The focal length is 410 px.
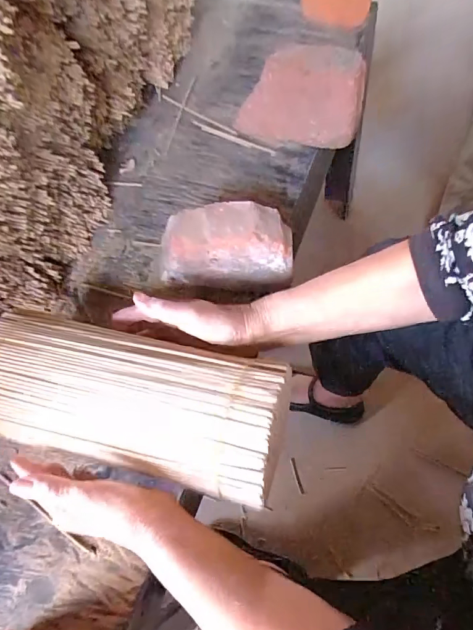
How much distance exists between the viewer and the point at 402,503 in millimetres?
779

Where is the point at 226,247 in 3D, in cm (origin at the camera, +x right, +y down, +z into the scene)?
(-0.9, -6.7, 46.4)

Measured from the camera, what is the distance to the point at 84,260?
0.618 metres

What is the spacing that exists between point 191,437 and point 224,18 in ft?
2.541

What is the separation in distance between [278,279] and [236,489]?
26.4cm

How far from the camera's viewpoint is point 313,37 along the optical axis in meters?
0.767

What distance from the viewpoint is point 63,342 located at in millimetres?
423

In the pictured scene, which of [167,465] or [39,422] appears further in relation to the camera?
[39,422]

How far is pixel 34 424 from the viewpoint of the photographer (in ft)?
1.303

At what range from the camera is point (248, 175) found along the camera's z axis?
25.49 inches

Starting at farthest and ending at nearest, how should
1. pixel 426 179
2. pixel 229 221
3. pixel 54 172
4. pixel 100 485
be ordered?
pixel 426 179 > pixel 54 172 > pixel 229 221 > pixel 100 485

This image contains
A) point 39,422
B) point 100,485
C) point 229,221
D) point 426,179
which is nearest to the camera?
point 100,485

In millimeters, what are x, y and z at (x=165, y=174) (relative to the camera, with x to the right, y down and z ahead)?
(-105, -204, 673)

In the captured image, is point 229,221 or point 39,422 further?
point 229,221

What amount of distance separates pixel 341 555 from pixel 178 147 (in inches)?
31.04

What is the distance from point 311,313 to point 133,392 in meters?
0.191

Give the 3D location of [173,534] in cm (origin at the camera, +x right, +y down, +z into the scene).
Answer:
(-5.2, 18.4, 31.9)

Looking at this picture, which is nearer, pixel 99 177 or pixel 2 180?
pixel 2 180

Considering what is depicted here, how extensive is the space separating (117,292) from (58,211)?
0.451ft

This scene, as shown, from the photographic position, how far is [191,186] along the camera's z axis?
65.3cm

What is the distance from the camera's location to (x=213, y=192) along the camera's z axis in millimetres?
640

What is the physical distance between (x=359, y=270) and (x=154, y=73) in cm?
52.8

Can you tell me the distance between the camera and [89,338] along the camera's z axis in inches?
16.79
